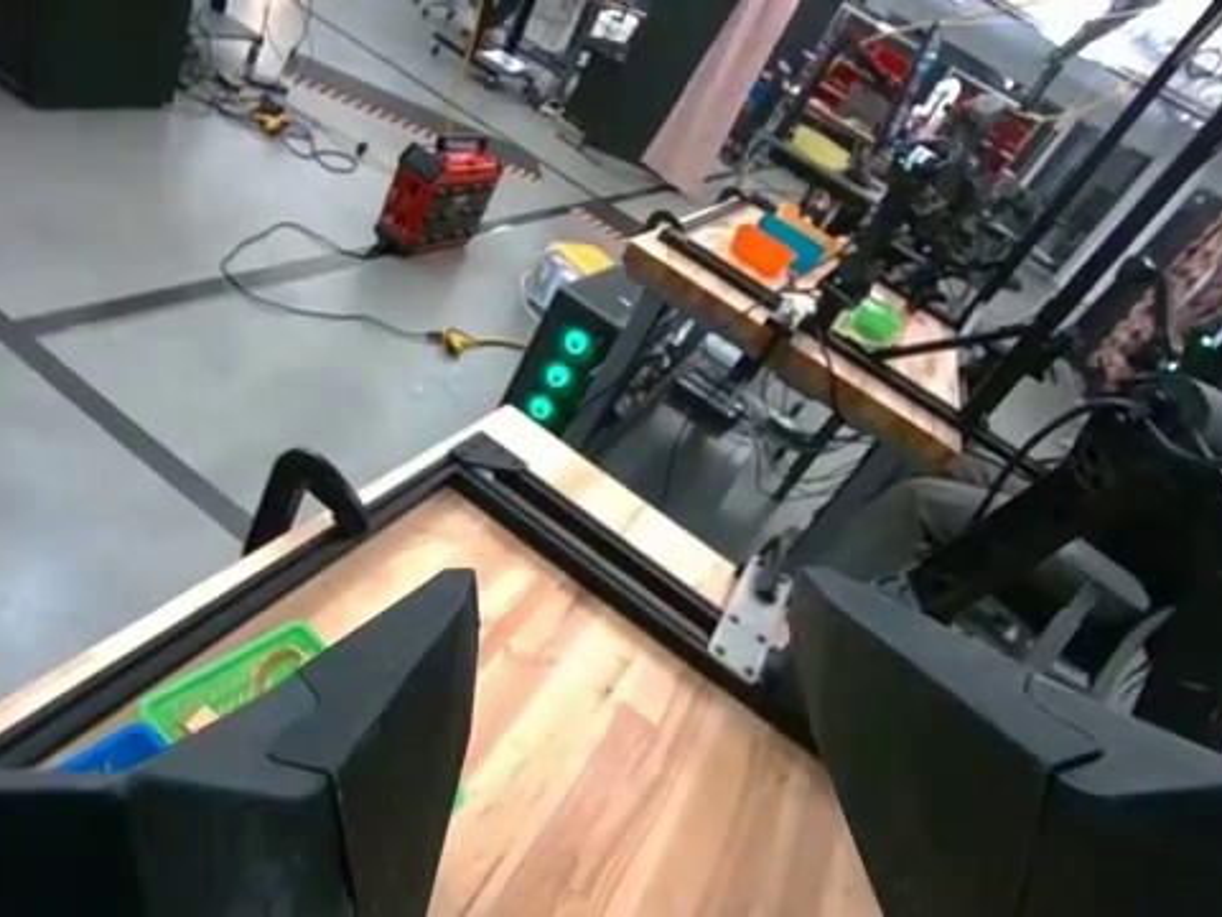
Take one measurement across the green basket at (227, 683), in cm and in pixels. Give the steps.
True size ≈ 10.5 cm
Opposite edges: (150, 723), (317, 635)
Size in the image = √((317 − 150)² + (723 − 635)²) = 189 px
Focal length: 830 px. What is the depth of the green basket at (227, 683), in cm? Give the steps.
Distance = focal length × true size / size in the image = 830 × 10.5 / 189 = 46.1 cm
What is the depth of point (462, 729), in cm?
9.6
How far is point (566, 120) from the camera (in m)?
5.756
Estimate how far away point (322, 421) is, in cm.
224.2
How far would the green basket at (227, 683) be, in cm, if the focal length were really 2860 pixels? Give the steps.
Distance = focal length × true size / size in the image = 2860 × 10.5 / 189 = 158.9 cm
